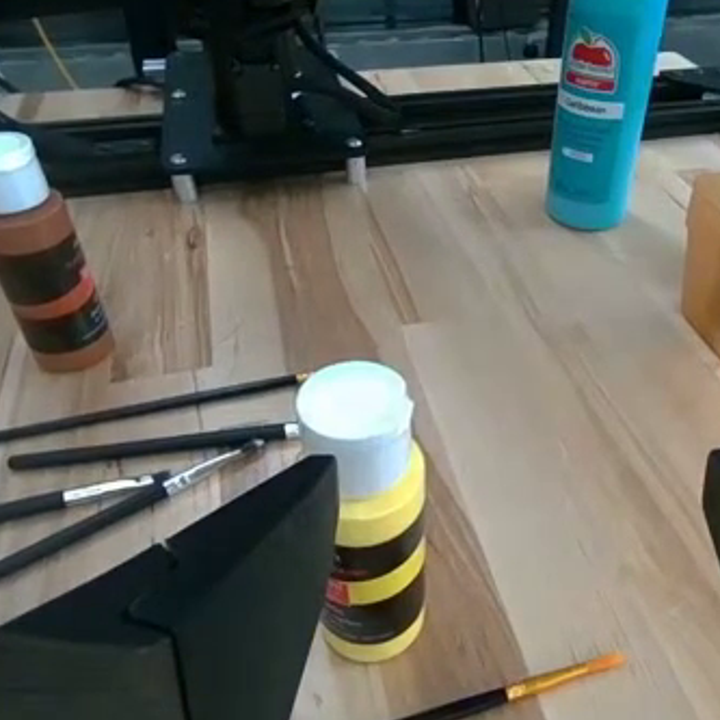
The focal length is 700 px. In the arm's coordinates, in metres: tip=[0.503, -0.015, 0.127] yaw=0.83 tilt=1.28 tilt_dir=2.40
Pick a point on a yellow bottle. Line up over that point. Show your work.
Yellow bottle: pixel (360, 509)
Spot straight below the gripper: below the image
Gap right in the image ≈ -0.037 m
Gap up in the image ≈ 0.038 m
Image right, in the arm's axes = (cos(yaw), sin(yaw)) = (cos(0.83), sin(0.83)) = (0.675, 0.738)
Image up, in the arm's axes = (-sin(yaw), cos(yaw)) = (-0.738, 0.675)
Move = gap right * image right + gap up * image up = -0.037 * (0.675, 0.738) + 0.038 * (-0.738, 0.675) = (-0.053, -0.002) m
Target = tip + move = (0.503, -0.015) + (-0.053, -0.002) = (0.450, -0.017) m
Distance to move = sqrt((-0.053)^2 + (-0.002)^2) = 0.053 m
Lined up already (within 0.02 m)? 0.053 >= 0.02, so no
